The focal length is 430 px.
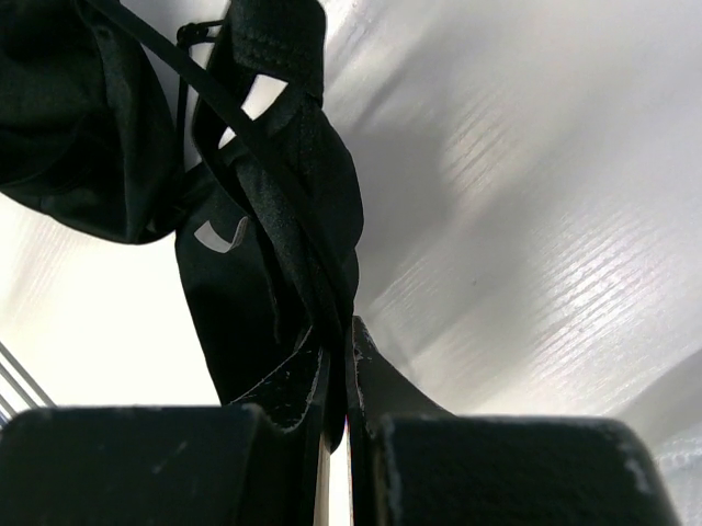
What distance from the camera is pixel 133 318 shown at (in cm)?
26.9

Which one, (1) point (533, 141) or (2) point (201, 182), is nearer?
(1) point (533, 141)

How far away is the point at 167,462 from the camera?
0.031 metres

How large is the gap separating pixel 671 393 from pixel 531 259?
7.6 centimetres

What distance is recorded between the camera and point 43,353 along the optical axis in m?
0.316

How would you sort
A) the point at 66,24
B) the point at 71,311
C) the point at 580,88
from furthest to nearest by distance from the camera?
the point at 71,311 → the point at 66,24 → the point at 580,88

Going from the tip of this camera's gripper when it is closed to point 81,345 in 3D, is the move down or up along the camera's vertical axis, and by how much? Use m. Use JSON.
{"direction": "down", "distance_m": 0.035}

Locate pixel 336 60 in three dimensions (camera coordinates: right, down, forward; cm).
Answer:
(-0.6, -8.6, 17.9)

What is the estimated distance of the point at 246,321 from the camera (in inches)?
7.31

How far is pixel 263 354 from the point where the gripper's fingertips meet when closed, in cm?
4.9

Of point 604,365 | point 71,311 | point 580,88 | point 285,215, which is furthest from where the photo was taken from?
point 71,311

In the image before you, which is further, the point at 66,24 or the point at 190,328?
the point at 190,328

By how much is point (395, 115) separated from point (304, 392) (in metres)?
0.131

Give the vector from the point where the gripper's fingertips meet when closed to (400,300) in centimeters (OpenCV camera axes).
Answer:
(2.7, -0.4, 5.0)

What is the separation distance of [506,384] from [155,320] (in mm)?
203

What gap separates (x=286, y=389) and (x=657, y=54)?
0.159m

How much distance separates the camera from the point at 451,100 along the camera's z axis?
168 mm

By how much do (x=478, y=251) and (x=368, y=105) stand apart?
77mm

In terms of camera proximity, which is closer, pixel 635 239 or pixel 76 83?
pixel 635 239

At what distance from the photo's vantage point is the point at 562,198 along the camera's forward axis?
16.3cm

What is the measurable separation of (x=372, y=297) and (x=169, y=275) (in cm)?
12.3

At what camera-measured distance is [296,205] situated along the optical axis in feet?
0.386

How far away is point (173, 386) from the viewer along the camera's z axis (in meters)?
0.273

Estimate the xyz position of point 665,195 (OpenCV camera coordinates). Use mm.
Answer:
(112, -25, 151)

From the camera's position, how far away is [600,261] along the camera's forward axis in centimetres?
16.5

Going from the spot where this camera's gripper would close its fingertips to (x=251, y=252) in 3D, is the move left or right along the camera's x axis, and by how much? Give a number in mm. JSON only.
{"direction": "left", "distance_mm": 38}

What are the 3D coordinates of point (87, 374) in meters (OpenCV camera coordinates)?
(-0.188, 0.077, 0.303)
